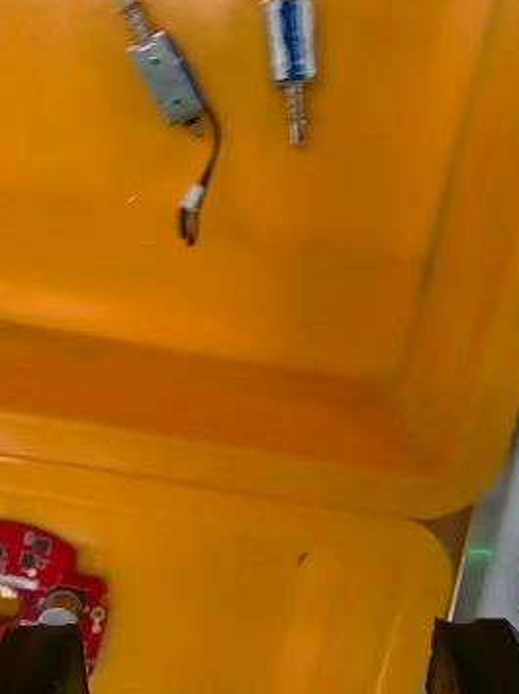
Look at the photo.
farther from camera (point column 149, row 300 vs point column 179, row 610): Point column 179, row 610
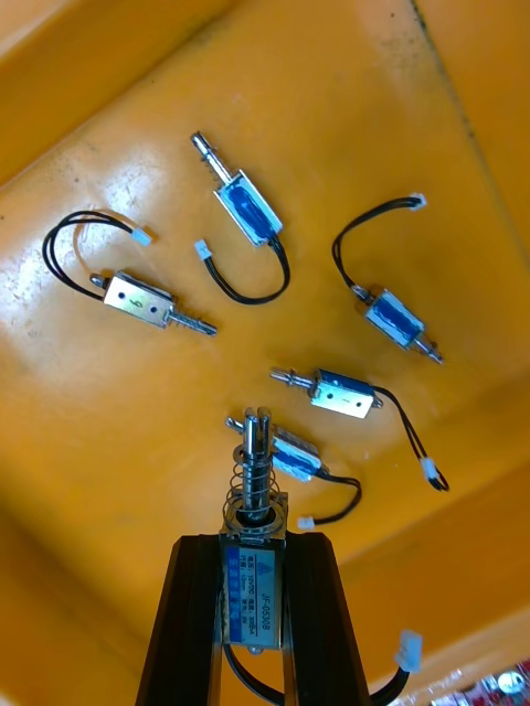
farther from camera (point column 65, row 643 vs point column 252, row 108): Point column 65, row 643
